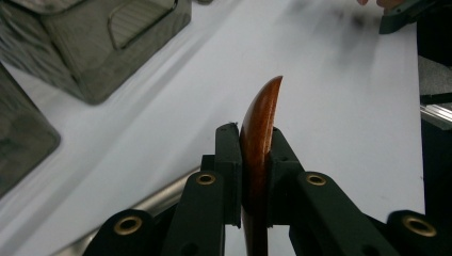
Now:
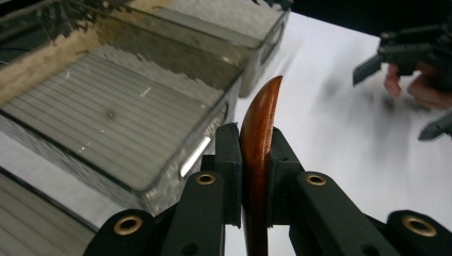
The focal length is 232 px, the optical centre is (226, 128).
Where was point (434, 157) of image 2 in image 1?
[397, 68]
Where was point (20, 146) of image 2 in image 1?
out of view
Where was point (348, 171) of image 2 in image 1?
[308, 73]
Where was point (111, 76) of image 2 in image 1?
out of view
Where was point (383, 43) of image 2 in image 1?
out of view
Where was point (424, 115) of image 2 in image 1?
[393, 33]
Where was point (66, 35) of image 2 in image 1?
out of view
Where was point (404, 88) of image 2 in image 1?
[376, 9]
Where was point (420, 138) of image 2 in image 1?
[382, 27]
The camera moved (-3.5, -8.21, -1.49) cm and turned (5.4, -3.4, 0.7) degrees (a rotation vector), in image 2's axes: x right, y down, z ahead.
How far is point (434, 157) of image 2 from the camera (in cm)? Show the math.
Match in image 1: (397, 68)
Lens distortion: small
Without the rotation = (397, 68) rotated by (-5.4, 3.4, -0.7) degrees = (415, 86)
Parallax in y = 86 - 157 = -71 px
Pixels from centre = 86 - 128 = -42 px
Depth = (focal length * move down - pixels from centre * move ahead) / parallax = (232 * (-8.21) - (-42) * (-1.49)) / (-71) = (-1904.72 - 62.58) / (-71) = -1967.3 / (-71) = 27.7 cm
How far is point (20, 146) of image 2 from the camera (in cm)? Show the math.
Match in image 1: out of view, so can't triangulate
Estimated depth: about 23.5 cm
